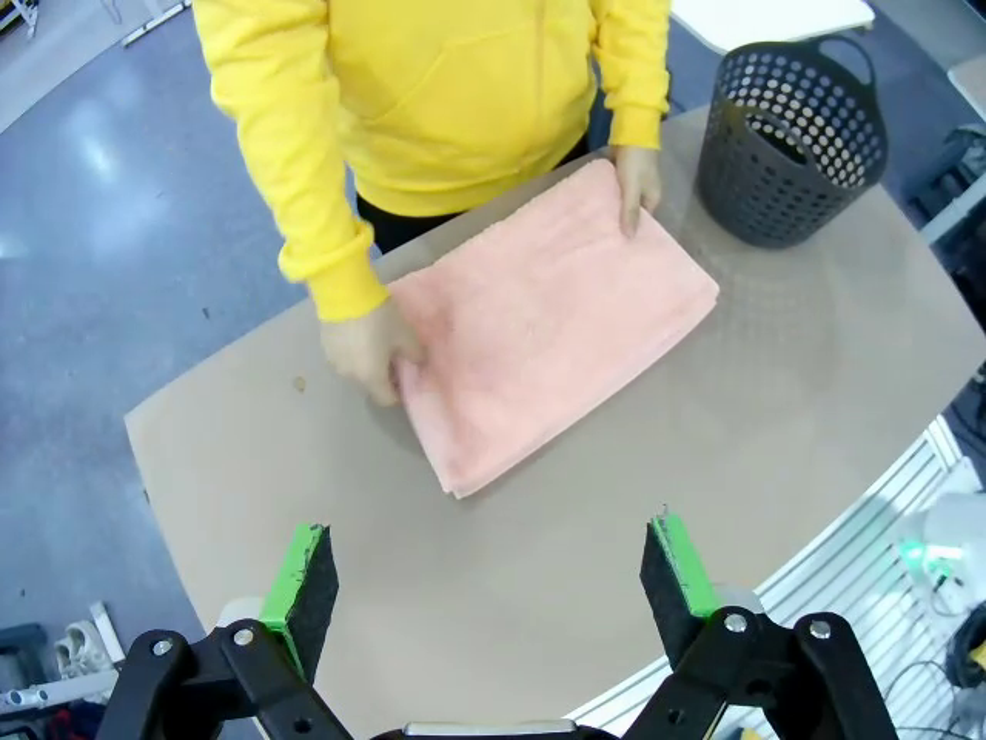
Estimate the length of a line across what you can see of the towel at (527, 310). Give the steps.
Physical span ≈ 25.1 cm
Endpoints: (477, 236), (593, 407)
Span in pixels = √((593 − 477)² + (407 − 236)²) = 207 px
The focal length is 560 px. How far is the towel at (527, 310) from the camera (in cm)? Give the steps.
Depth = focal length × physical span ÷ span in pixels = 560 × 25.1 ÷ 207 = 67.9 cm
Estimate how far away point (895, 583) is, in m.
0.695
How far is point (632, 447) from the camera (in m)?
0.634
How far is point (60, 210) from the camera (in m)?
1.844
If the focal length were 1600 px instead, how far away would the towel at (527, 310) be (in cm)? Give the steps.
Depth = focal length × physical span ÷ span in pixels = 1600 × 25.1 ÷ 207 = 194.0 cm
